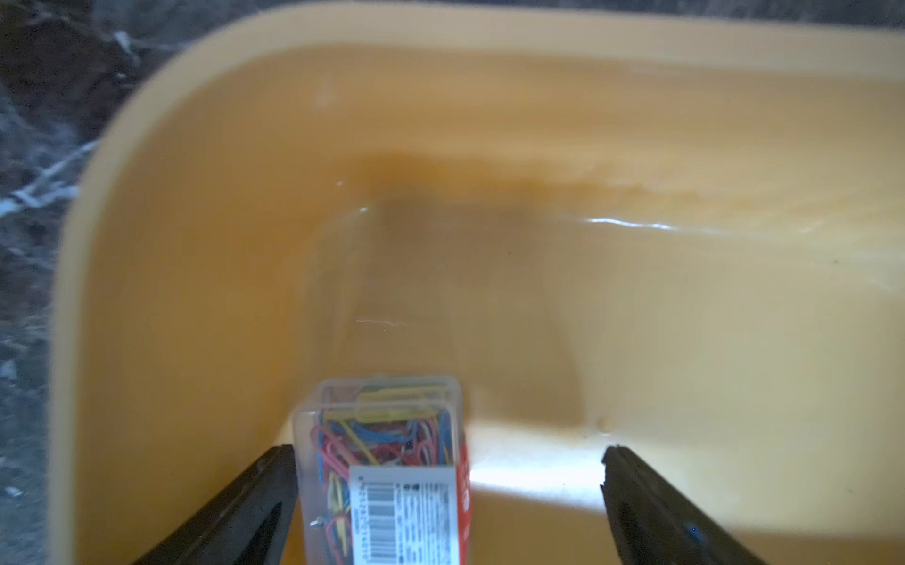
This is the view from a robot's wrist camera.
Q: Forward gap along the approach axis between gripper tips and the shallow yellow plastic tub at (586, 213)?
[a] 4.0 cm
[b] 6.0 cm
A: a
Q: Camera view: the shallow yellow plastic tub left or right of the gripper?
[a] left
[b] right
A: b
Q: Wrist camera view: which way, up or down, to aim the gripper at the shallow yellow plastic tub?
[a] up
[b] down
A: a
